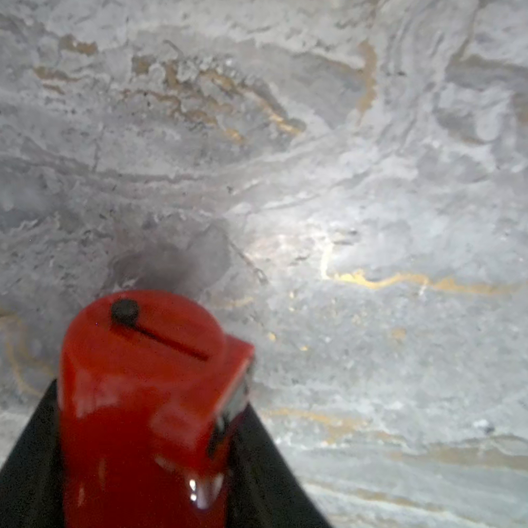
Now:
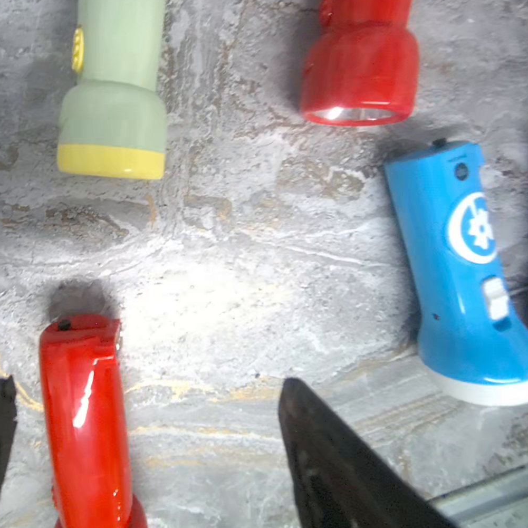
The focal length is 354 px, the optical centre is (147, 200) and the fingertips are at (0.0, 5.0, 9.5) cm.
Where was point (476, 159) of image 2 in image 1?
out of view
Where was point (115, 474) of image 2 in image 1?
out of view
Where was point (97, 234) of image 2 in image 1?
[236, 126]
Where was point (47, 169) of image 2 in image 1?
out of view
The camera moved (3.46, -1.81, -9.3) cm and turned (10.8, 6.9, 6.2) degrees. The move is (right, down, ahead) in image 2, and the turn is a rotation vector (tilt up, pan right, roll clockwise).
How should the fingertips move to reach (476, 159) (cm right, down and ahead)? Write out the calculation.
Match in image 1: out of view, so can't triangulate
Estimated depth ≈ 16.8 cm
Right of the camera ≈ 15.7 cm
Down from the camera ≈ -1.8 cm
Offset = (right, down, depth) − fingertips = (15.7, -1.8, 16.8) − (0.0, 5.0, 9.5) = (15.7, -6.8, 7.3) cm
Between the fingers? no
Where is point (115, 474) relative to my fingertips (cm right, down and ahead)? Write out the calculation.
Match in image 1: out of view, so can't triangulate
Estimated depth ≈ 15.5 cm
Right of the camera ≈ -1.4 cm
Down from the camera ≈ 11.3 cm
Offset = (right, down, depth) − fingertips = (-1.4, 11.3, 15.5) − (0.0, 5.0, 9.5) = (-1.4, 6.3, 6.0) cm
Between the fingers? no
